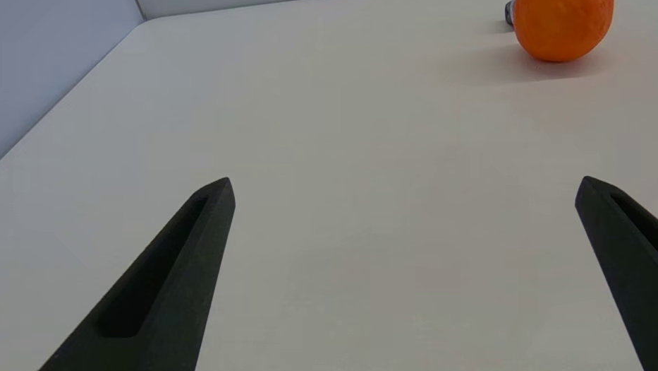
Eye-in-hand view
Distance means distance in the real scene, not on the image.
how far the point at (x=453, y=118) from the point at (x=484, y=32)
16.2 cm
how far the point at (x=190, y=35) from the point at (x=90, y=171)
26.9 cm
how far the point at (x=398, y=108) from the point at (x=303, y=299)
18.9 cm
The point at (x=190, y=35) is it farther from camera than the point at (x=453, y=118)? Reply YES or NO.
YES
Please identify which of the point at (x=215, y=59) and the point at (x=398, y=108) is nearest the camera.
The point at (x=398, y=108)
